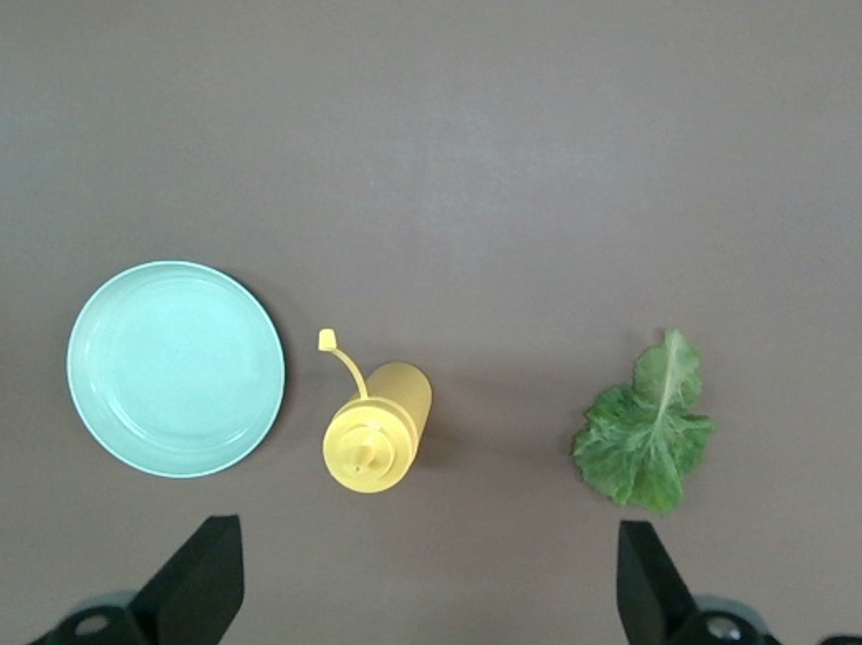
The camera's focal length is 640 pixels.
If this picture were projected onto a translucent screen, which side would the leaf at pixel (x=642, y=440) be on for someone watching from behind it: left or right? -> Left
Coming at the leaf from the same side as the yellow squeeze bottle at pixel (x=373, y=434): is that the right or left in the camera image? -> Left
